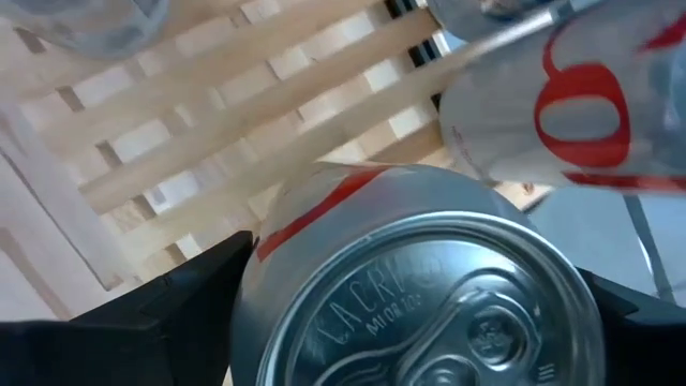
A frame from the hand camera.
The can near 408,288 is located 4 cm from the end effector's fingertips.
